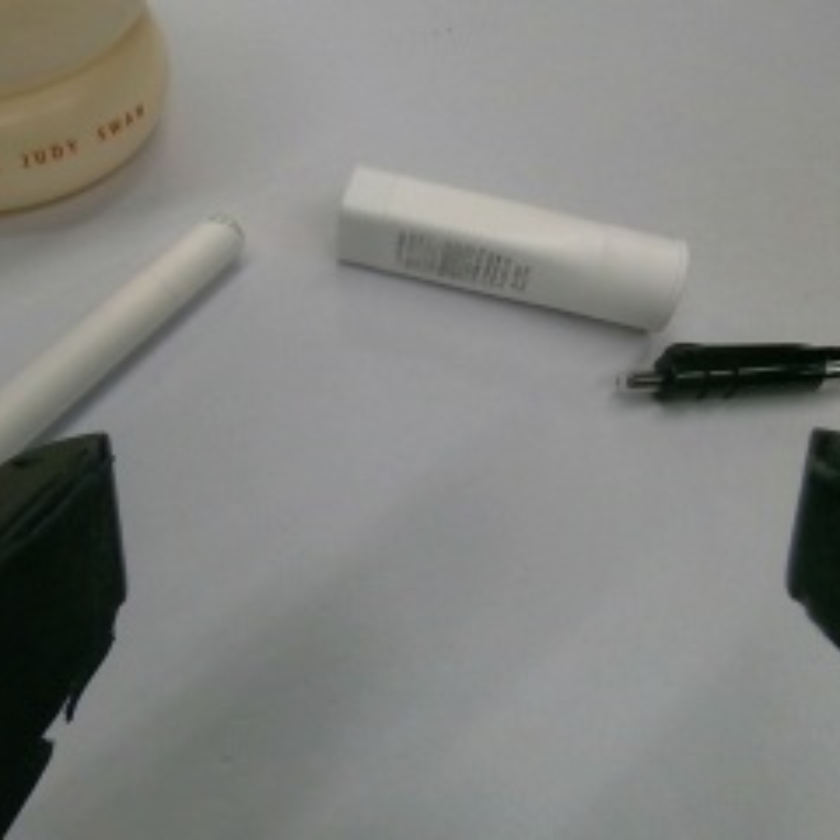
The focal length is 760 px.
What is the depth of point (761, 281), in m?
0.225
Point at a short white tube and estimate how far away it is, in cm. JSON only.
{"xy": [442, 236], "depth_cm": 19.2}
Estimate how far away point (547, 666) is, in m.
0.152
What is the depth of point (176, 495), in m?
0.164
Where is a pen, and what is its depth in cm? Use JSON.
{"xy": [701, 372], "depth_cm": 18.8}
